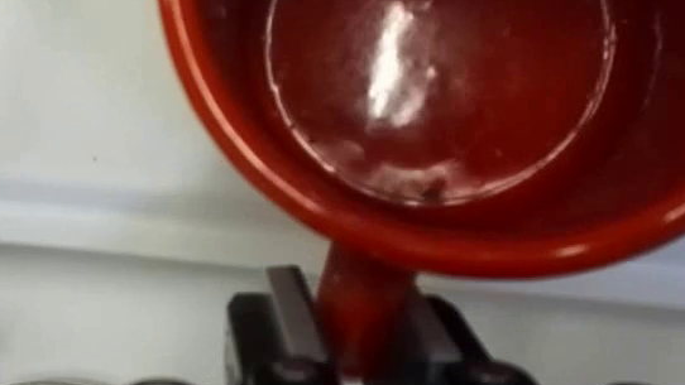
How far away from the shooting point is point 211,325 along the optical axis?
0.914ft

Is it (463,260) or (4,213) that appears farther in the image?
(4,213)

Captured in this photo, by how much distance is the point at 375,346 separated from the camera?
0.522 feet

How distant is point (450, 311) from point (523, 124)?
0.043 metres

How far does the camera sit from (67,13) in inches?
10.38

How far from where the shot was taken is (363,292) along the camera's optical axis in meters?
0.158

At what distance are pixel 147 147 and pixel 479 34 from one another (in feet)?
0.397

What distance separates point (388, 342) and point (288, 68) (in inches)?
2.28

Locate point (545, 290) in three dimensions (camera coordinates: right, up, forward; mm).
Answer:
(55, -28, 273)

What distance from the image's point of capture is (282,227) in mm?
262

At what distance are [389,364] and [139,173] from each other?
0.139 m

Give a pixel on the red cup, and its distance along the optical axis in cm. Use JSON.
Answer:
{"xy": [440, 42], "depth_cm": 18.1}

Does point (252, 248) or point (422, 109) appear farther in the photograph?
point (252, 248)

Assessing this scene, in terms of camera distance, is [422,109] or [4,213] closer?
[422,109]

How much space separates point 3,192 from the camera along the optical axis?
26.8 cm

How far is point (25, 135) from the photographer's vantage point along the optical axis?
0.267m

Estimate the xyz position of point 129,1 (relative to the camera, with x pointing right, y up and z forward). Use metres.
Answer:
(-0.061, 0.055, 0.264)

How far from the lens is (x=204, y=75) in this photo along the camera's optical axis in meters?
0.126
